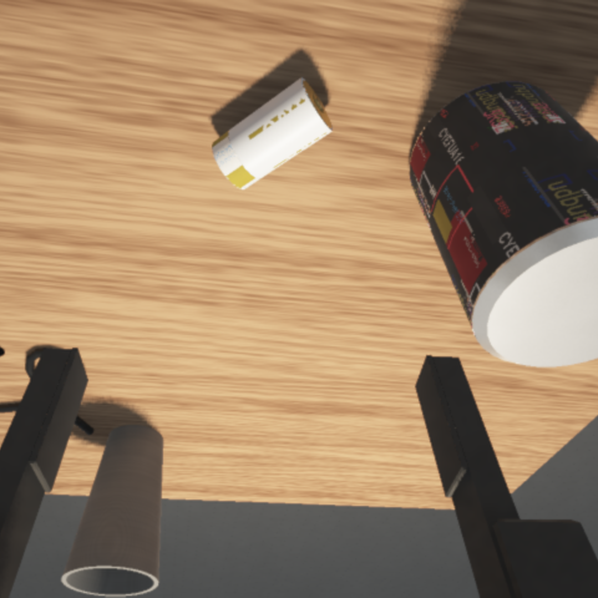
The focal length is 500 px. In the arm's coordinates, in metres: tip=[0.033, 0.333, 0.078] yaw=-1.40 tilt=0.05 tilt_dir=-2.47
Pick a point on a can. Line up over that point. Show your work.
Can: at (540, 228)
Going straight down, the gripper lands at: (252, 160)
Offset right in the picture: about 0.091 m
Offset up in the picture: about 0.021 m, ignoring height (the point only appears below the landing spot because of the viewpoint)
Picture right, in the arm's axes = (cos(yaw), sin(yaw)) = (cos(-1.40), sin(-1.40)) = (0.170, -0.985)
Picture up, in the arm's axes = (-sin(yaw), cos(yaw)) = (0.985, 0.170)
Move = offset right * picture right + offset up * picture up = 0.091 * (0.170, -0.985) + 0.021 * (0.985, 0.170) = (0.036, -0.086) m
New position = tip + move = (0.033, 0.333) + (0.036, -0.086) = (0.069, 0.247) m
Length of the move = sqrt(0.036^2 + (-0.086)^2) = 0.093 m
Lined up already (within 0.02 m)? 0.093 >= 0.02, so no
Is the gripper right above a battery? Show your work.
Battery: at (272, 135)
Going straight down, the gripper lands at: (252, 160)
Offset right in the picture: about 0.008 m
Offset up in the picture: about 0.012 m
Picture right, in the arm's axes = (cos(yaw), sin(yaw)) = (cos(-1.40), sin(-1.40)) = (0.170, -0.985)
Picture up, in the arm's axes = (-sin(yaw), cos(yaw)) = (0.985, 0.170)
Move = offset right * picture right + offset up * picture up = 0.008 * (0.170, -0.985) + 0.012 * (0.985, 0.170) = (0.013, -0.006) m
New position = tip + move = (0.033, 0.333) + (0.013, -0.006) = (0.046, 0.327) m
Length of the move = sqrt(0.013^2 + (-0.006)^2) = 0.014 m
Lined up (within 0.02 m)? 0.014 < 0.02, so yes
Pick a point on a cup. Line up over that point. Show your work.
Cup: at (121, 518)
Going straight down, the gripper lands at: (252, 160)
Offset right in the picture: about -0.091 m
Offset up in the picture: about -0.255 m
Picture right, in the arm's axes = (cos(yaw), sin(yaw)) = (cos(-1.40), sin(-1.40)) = (0.170, -0.985)
Picture up, in the arm's axes = (-sin(yaw), cos(yaw)) = (0.985, 0.170)
Move = offset right * picture right + offset up * picture up = -0.091 * (0.170, -0.985) + (-0.255) * (0.985, 0.170) = (-0.267, 0.046) m
New position = tip + move = (0.033, 0.333) + (-0.267, 0.046) = (-0.234, 0.379) m
Length of the move = sqrt((-0.267)^2 + 0.046^2) = 0.271 m
Lined up already (within 0.02 m)? 0.271 >= 0.02, so no
